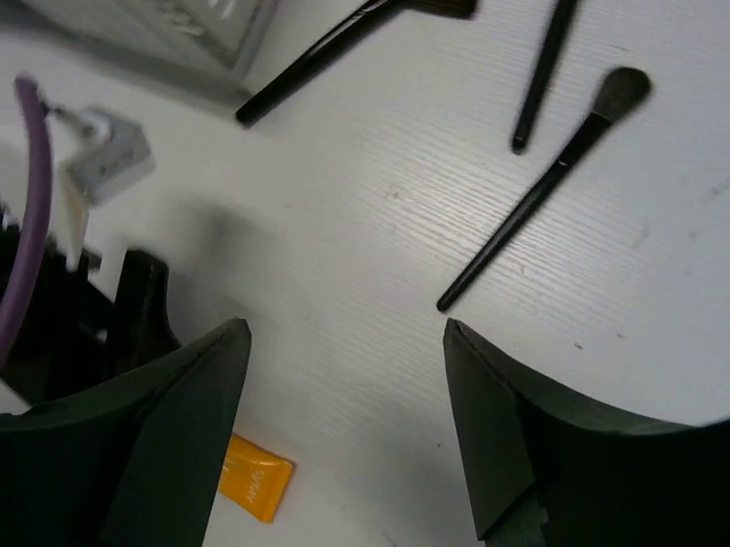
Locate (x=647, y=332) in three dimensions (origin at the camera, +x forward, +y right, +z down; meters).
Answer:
(0.238, 0.151, 0.028)

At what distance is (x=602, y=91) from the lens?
0.818 feet

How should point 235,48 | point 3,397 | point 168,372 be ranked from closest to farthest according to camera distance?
point 168,372
point 235,48
point 3,397

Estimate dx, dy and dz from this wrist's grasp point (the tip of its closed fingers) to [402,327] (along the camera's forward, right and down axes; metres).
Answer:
(0.128, 0.029, 0.013)

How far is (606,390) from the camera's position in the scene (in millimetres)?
241

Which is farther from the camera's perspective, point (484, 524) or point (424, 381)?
point (424, 381)

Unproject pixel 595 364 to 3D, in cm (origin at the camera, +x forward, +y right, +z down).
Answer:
(24.3, 12.7, 4.6)

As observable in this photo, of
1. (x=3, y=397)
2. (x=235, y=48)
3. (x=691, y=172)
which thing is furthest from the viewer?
(x=3, y=397)

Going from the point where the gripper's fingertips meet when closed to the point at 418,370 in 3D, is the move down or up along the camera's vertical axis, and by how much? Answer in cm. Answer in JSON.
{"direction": "down", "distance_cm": 3.9}

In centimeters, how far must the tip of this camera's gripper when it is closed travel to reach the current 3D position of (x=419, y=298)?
13.2

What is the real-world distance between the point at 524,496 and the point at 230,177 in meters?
0.299

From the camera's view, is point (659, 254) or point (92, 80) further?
point (92, 80)

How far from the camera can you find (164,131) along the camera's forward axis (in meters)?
0.346

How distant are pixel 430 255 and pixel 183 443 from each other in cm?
20.2

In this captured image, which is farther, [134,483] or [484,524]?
[484,524]

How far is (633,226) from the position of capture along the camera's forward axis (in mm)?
244

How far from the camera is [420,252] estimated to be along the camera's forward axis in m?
0.278

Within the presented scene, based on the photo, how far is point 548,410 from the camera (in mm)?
76

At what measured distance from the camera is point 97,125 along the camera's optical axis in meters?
0.198

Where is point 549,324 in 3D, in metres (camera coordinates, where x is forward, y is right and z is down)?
(0.252, 0.104, 0.025)

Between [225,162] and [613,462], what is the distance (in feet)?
1.063

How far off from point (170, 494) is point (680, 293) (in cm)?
25.5

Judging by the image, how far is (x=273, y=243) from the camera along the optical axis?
309 mm

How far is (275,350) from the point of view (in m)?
0.302

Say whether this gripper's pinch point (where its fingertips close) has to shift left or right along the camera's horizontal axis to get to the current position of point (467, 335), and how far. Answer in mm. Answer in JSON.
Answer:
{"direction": "right", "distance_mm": 36}

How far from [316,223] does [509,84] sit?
0.148 meters

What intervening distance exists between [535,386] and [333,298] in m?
0.210
